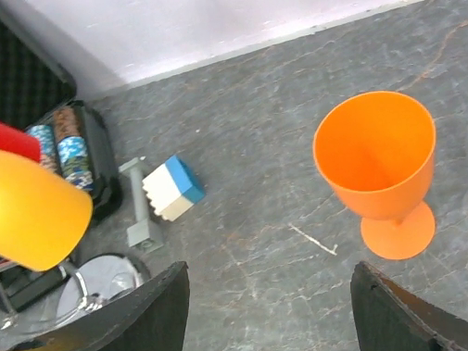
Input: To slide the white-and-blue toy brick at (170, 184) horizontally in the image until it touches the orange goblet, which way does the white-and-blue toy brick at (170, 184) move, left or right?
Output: right
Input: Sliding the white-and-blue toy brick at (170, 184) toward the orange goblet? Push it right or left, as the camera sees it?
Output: right
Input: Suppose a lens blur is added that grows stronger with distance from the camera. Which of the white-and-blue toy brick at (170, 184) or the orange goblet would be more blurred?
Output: the white-and-blue toy brick
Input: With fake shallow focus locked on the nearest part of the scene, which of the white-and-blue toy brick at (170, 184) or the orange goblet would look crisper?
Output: the orange goblet
